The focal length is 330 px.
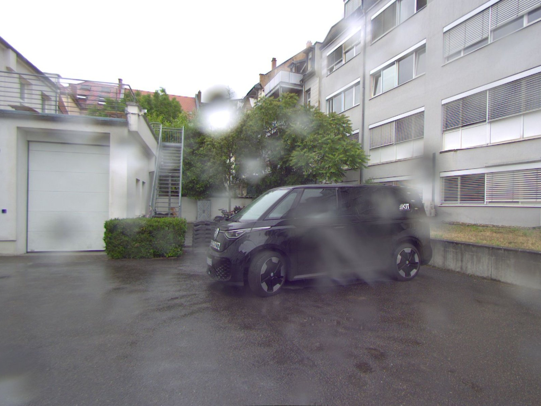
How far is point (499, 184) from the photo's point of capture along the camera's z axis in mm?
11977

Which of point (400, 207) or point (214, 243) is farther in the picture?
point (400, 207)

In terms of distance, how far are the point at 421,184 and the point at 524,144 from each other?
4745mm

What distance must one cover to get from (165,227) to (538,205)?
1180 cm

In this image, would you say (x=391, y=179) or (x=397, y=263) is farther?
(x=391, y=179)

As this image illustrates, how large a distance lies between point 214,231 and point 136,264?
3.83 meters

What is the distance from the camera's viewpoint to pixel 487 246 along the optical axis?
6.64 metres

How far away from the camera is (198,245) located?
9.68m

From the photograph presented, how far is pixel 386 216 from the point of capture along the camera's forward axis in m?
6.54

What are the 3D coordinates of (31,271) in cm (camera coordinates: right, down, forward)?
(-743, 207, 1074)

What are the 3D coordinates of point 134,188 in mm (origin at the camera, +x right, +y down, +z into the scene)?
(-5418, -529, 13525)

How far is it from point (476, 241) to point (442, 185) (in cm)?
952

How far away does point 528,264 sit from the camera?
5868mm

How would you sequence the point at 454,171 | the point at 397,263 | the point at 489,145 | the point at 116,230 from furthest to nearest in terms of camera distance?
the point at 454,171 > the point at 489,145 > the point at 116,230 > the point at 397,263

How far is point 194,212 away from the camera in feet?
73.3

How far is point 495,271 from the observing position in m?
6.42

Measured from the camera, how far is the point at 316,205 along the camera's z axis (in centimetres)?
598

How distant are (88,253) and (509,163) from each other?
14.3m

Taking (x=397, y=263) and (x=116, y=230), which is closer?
(x=397, y=263)

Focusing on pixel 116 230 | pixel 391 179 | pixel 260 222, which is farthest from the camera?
pixel 391 179

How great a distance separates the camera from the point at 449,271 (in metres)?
7.26

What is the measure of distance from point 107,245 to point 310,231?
19.0 ft

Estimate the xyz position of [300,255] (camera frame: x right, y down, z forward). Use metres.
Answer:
(0.52, 0.88, 5.76)
